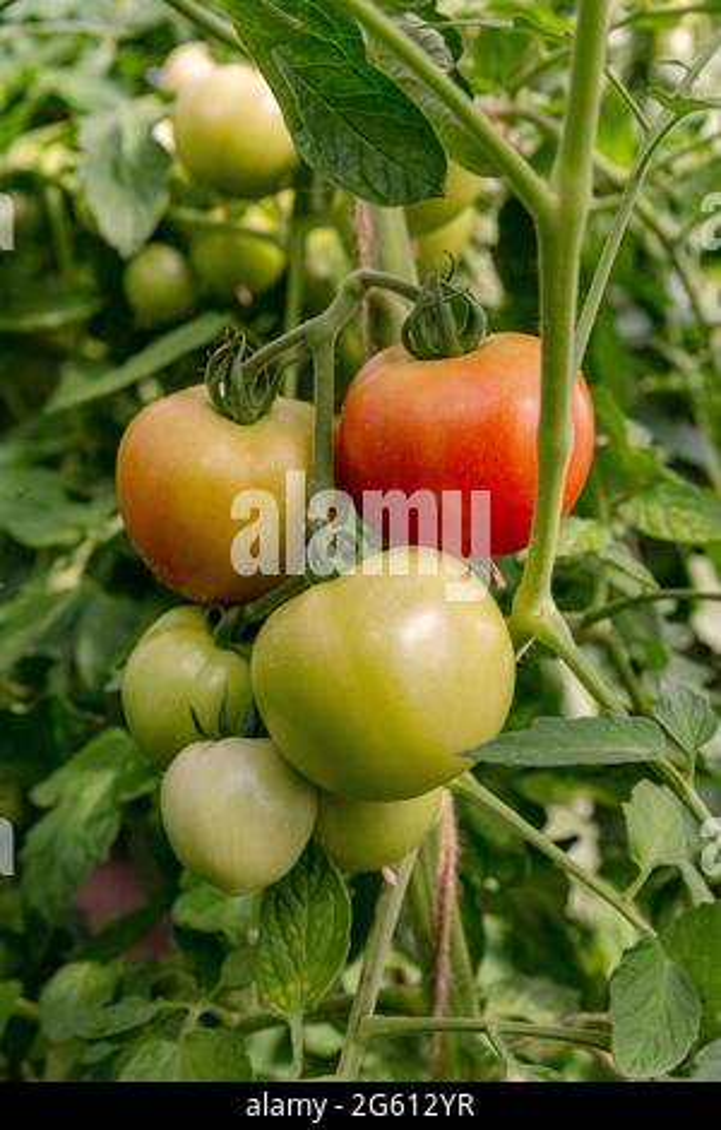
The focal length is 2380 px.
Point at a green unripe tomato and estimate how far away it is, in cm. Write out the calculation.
Pixel: (385, 676)
Edges: (275, 741), (496, 609)
Apparent size = √((496 - 275)² + (741 - 609)²) = 257 px
Physical size ≈ 7.1 cm
Depth = focal length · physical size / apparent size = 2380 · 7.1 / 257 = 65.8 cm
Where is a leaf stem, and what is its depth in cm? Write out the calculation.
Pixel: (484, 1025)
Edges: (364, 1023), (609, 1035)
Apparent size = √((609 - 364)² + (1035 - 1023)²) = 245 px
Physical size ≈ 7.5 cm
Depth = focal length · physical size / apparent size = 2380 · 7.5 / 245 = 72.9 cm
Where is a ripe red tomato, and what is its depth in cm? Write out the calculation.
Pixel: (460, 433)
Edges: (342, 419), (592, 450)
Apparent size = √((592 - 342)² + (450 - 419)²) = 252 px
Physical size ≈ 7.4 cm
Depth = focal length · physical size / apparent size = 2380 · 7.4 / 252 = 69.9 cm
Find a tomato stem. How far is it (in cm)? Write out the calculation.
Pixel: (373, 970)
Edges: (344, 1080), (414, 852)
Apparent size = √((414 - 344)² + (1080 - 852)²) = 239 px
Physical size ≈ 7.5 cm
Depth = focal length · physical size / apparent size = 2380 · 7.5 / 239 = 74.7 cm
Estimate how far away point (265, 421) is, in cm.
72.1
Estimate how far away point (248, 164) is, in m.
0.987
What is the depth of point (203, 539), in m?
0.712
